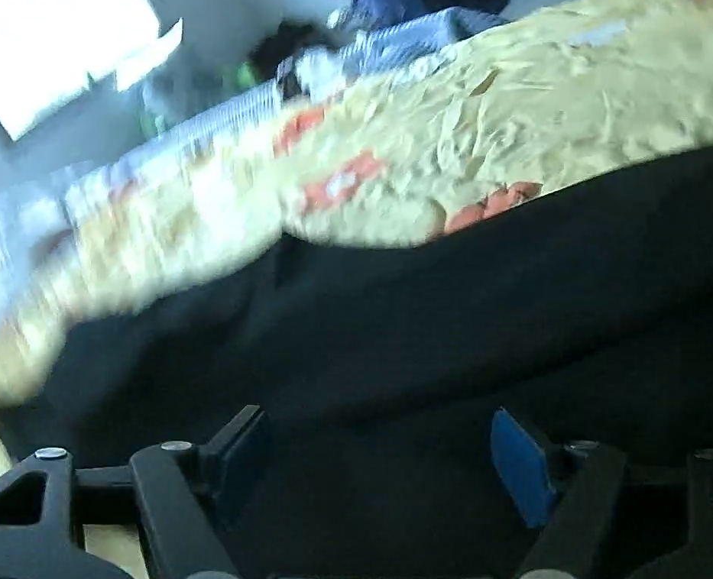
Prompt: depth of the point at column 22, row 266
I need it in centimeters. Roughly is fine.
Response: Somewhere near 120 cm.

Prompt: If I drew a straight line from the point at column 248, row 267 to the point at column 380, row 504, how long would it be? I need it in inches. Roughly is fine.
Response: Roughly 10 in.

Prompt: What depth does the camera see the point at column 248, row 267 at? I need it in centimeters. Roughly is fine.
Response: 40 cm, roughly.

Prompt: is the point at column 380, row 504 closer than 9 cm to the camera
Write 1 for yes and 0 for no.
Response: 0

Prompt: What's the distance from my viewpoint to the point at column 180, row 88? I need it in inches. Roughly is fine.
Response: Depth: 96 in.

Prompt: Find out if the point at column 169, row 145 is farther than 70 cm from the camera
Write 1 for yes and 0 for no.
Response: 1

